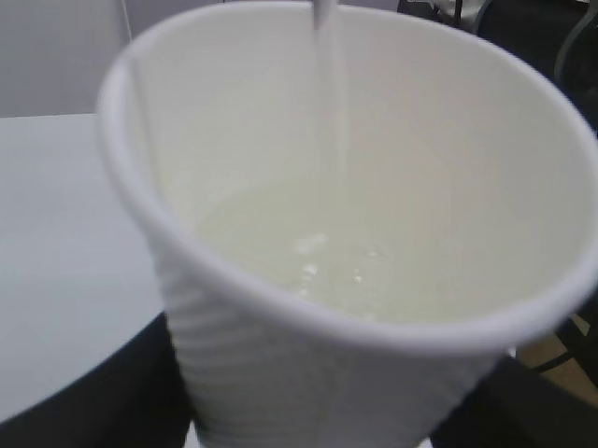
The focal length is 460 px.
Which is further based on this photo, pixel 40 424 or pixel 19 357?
pixel 19 357

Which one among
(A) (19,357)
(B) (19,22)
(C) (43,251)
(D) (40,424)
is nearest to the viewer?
(D) (40,424)

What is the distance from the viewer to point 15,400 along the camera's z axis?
267mm

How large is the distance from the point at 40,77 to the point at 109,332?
1.845ft

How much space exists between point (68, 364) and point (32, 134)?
1.111 ft

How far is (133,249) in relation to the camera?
0.37 metres

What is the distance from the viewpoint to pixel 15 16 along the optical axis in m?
0.65

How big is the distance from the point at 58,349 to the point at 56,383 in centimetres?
2.5

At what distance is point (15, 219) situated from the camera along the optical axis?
15.79 inches

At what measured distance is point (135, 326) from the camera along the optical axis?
310mm

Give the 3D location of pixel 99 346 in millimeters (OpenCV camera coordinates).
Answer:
(-128, 88, 297)

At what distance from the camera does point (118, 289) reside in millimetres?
337

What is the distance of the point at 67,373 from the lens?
282 millimetres

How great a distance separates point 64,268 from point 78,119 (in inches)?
10.47

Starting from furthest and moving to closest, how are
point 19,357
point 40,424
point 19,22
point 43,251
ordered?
point 19,22
point 43,251
point 19,357
point 40,424

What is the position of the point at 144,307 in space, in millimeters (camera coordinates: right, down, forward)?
(-108, 69, 323)

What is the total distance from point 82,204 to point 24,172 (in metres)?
0.09

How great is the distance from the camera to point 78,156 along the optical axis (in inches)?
19.23

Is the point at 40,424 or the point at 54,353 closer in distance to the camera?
the point at 40,424

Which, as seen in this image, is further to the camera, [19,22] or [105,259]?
[19,22]

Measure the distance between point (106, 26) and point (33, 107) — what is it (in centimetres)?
17.1

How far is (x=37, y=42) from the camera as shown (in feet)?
2.24

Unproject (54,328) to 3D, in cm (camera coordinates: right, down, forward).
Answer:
(-16.3, 8.0, 30.9)
